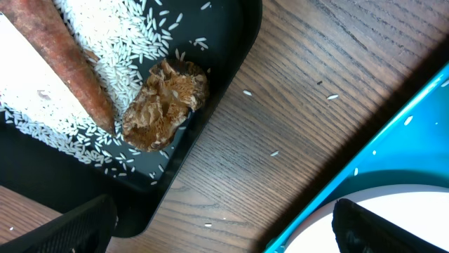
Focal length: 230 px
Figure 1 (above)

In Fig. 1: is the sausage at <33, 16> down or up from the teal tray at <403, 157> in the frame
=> Up.
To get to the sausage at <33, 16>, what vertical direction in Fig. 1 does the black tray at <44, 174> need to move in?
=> Up.
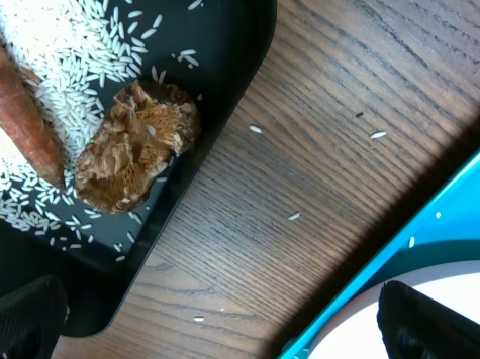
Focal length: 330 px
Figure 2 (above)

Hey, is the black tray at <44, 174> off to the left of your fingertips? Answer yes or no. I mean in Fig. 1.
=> Yes.
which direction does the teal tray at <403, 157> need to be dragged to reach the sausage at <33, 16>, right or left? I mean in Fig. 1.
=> Left.
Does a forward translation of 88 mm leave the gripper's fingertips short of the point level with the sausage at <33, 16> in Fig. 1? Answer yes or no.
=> No.
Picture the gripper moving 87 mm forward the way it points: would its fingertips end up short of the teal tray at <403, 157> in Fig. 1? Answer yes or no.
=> No.
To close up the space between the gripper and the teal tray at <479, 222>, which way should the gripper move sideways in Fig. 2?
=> Right.
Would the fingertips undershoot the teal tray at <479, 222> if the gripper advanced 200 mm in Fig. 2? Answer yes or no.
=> No.
